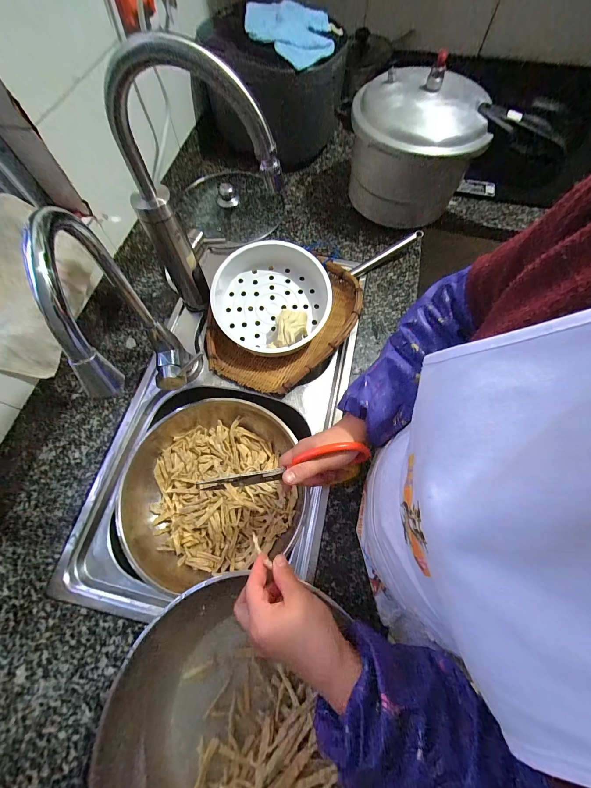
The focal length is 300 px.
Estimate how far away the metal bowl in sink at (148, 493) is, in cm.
53.3
